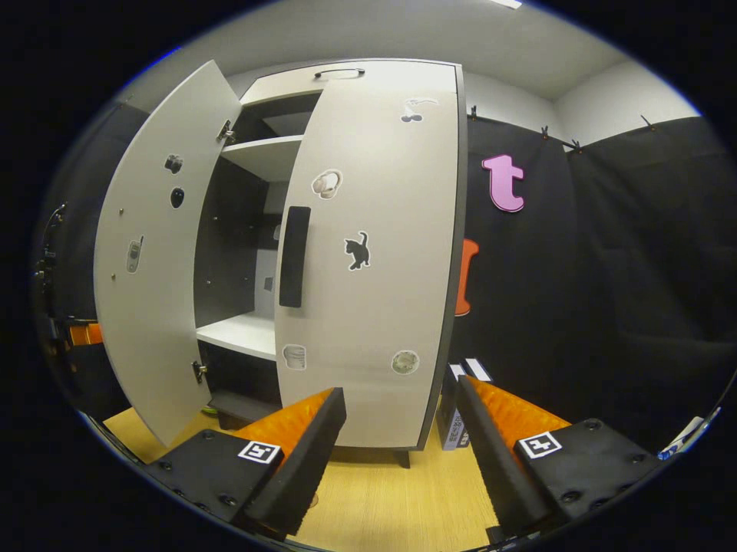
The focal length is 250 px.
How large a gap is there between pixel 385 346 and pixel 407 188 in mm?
283

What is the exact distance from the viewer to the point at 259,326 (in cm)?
56.4

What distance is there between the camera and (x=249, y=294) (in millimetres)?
701

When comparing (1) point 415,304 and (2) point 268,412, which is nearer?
(1) point 415,304

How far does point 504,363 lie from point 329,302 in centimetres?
81.7

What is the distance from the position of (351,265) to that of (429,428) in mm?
378

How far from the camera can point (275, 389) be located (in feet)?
1.942

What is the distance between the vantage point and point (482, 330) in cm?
82.1

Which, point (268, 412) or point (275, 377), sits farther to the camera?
point (275, 377)

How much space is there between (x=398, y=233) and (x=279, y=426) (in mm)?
324

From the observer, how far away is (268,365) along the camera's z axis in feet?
2.419

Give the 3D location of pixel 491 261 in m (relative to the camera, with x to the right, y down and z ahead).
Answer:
(0.447, -0.065, 0.811)

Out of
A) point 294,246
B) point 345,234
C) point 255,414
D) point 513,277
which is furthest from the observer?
point 513,277

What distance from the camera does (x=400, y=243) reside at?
14.23 inches

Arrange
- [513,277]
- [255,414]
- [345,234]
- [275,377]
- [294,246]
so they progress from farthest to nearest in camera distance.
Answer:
[513,277], [275,377], [255,414], [345,234], [294,246]

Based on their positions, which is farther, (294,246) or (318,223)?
(318,223)

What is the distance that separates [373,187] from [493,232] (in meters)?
0.635

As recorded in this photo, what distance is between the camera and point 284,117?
1.712ft

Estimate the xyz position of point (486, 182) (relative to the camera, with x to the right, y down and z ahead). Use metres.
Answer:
(0.444, -0.418, 0.800)

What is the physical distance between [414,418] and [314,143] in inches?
23.45

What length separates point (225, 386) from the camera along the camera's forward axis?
538mm

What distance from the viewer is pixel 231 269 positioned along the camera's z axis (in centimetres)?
59.0

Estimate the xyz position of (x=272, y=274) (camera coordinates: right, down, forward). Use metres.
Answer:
(-0.302, -0.008, 0.725)
